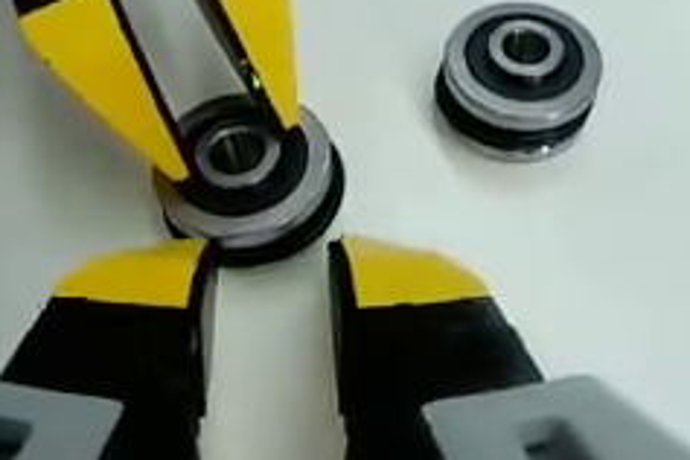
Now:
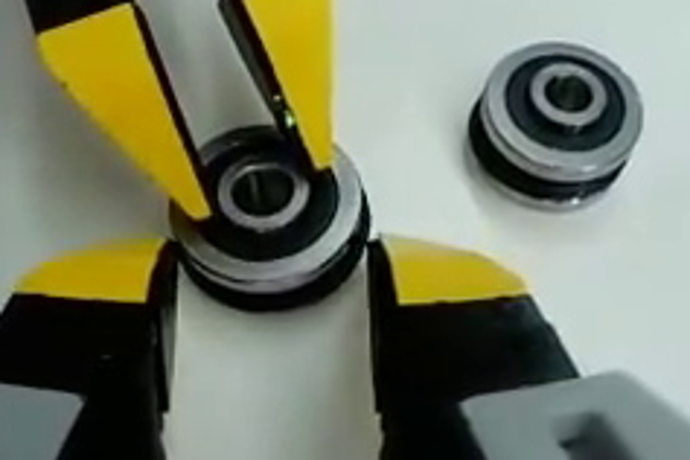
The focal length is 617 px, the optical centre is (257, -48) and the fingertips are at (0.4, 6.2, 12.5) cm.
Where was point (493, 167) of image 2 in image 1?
[457, 120]
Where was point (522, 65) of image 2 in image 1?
[481, 24]
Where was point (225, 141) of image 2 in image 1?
[202, 110]
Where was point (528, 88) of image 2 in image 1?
[487, 45]
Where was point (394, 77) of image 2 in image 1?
[360, 42]
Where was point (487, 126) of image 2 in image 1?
[449, 82]
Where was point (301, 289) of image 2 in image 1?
[276, 242]
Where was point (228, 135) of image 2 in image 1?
[205, 105]
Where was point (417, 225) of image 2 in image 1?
[382, 201]
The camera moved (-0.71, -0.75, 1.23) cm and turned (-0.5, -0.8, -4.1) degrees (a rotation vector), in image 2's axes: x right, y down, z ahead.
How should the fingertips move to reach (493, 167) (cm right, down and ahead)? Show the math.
Same point in image 1: (457, 120)
Lens distortion: too large to triangulate
Depth ≈ 13.4 cm
Right of the camera ≈ 5.7 cm
Down from the camera ≈ 5.2 cm
Offset = (right, down, depth) − fingertips = (5.7, 5.2, 13.4) − (0.4, 6.2, 12.5) = (5.3, -1.0, 0.9) cm
Between the fingers? no
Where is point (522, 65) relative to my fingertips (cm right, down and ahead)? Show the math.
Same point in image 1: (481, 24)
Lens distortion: too large to triangulate
Depth ≈ 14.5 cm
Right of the camera ≈ 6.7 cm
Down from the camera ≈ 2.9 cm
Offset = (right, down, depth) − fingertips = (6.7, 2.9, 14.5) − (0.4, 6.2, 12.5) = (6.3, -3.3, 2.0) cm
Between the fingers? no
